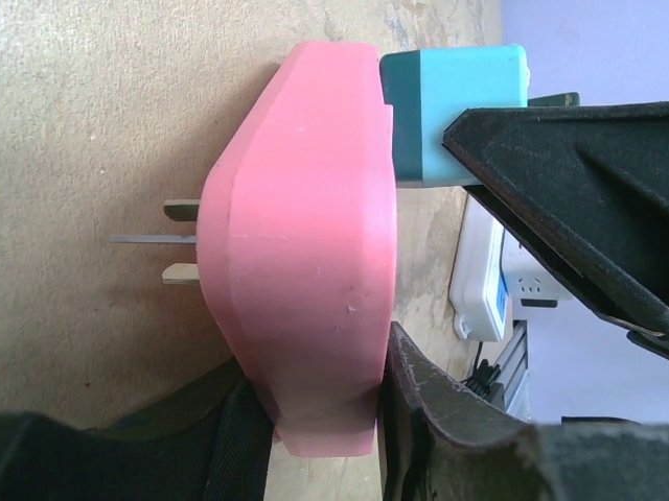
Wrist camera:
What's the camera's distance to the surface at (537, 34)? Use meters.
0.582

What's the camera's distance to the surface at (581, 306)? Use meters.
0.595

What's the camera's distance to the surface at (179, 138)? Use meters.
0.134

